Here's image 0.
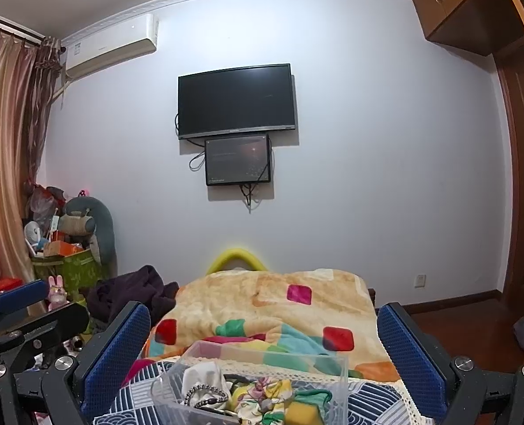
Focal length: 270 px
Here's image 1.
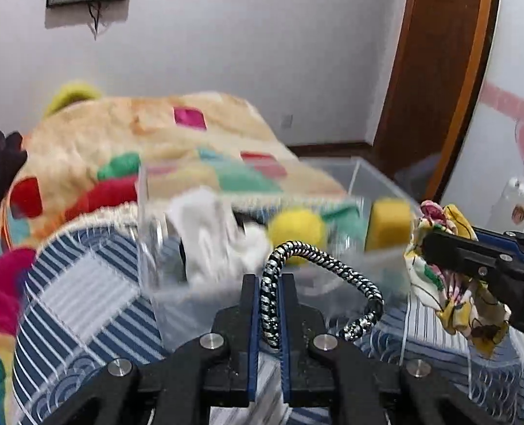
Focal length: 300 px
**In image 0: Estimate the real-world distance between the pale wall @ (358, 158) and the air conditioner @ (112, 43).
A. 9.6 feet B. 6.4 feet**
B

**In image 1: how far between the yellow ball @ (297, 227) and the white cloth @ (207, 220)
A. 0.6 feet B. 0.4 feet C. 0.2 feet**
C

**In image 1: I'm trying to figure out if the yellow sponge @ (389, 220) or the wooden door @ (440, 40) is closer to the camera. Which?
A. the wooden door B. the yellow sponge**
B

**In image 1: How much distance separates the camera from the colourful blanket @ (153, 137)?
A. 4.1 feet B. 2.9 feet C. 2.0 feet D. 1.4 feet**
C

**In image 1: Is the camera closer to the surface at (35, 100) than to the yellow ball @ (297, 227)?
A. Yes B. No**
B

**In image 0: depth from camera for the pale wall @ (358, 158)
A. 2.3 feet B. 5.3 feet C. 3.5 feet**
B

